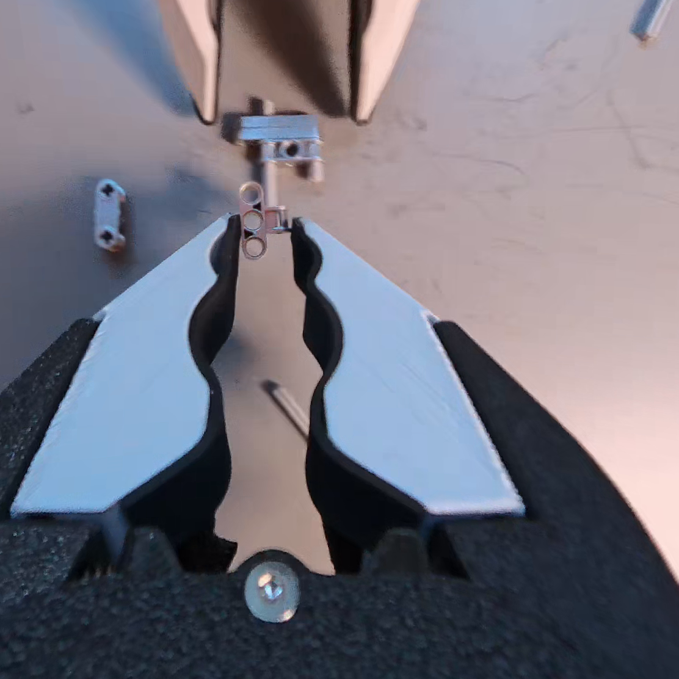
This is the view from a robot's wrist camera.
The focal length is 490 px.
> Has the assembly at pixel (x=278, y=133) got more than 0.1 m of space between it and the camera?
Yes
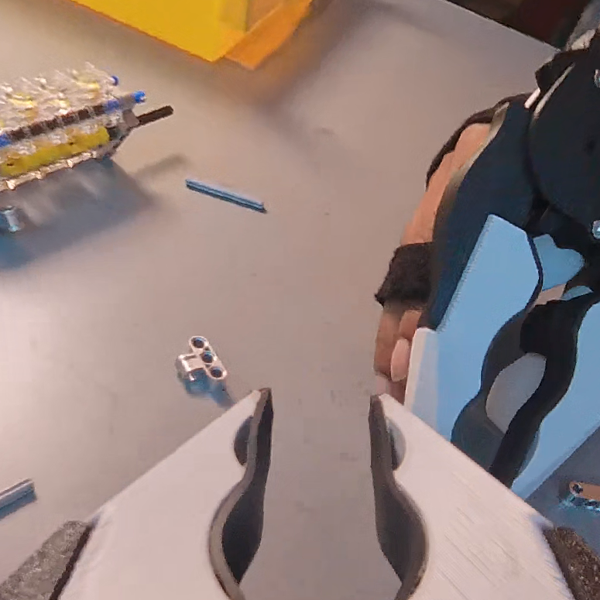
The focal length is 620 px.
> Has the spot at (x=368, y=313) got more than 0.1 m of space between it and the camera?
Yes
